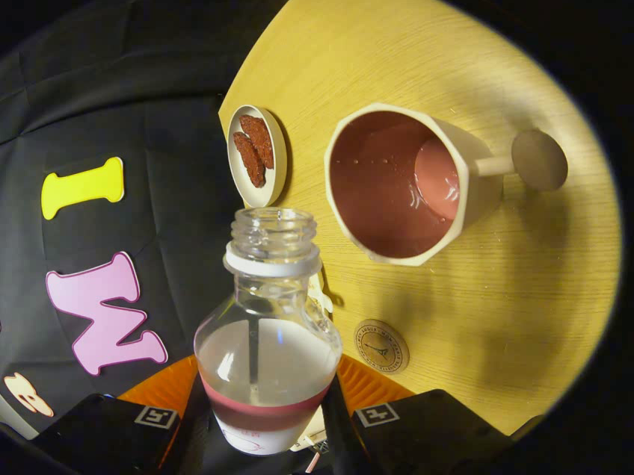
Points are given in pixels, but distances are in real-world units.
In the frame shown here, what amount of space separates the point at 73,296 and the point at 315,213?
648 millimetres

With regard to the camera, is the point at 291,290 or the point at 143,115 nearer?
the point at 291,290

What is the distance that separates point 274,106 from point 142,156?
47.6 cm

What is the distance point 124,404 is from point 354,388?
0.326ft

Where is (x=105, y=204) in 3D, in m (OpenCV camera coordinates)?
(-0.559, -0.118, 0.473)

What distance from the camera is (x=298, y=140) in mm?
347

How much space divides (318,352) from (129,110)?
3.141 feet

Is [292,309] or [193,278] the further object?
[193,278]

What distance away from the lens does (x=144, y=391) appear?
6.6 cm

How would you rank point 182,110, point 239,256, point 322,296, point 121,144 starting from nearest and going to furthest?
point 239,256
point 322,296
point 121,144
point 182,110

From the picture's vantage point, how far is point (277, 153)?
1.145ft

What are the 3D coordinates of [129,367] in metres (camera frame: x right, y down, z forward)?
(-0.473, 0.394, 0.412)

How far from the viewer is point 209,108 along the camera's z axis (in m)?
0.698

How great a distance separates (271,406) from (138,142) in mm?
820

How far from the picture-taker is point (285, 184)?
0.408 meters

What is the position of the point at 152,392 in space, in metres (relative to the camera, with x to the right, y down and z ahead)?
(-0.067, 0.078, 0.067)

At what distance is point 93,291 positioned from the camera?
1.355 feet

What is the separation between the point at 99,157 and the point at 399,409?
2.823ft

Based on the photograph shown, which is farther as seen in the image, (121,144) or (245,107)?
(121,144)

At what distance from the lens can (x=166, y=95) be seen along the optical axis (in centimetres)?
60.9

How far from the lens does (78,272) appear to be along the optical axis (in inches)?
15.71

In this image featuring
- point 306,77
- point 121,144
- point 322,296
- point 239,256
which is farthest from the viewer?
point 121,144

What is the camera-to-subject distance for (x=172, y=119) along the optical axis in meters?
0.622
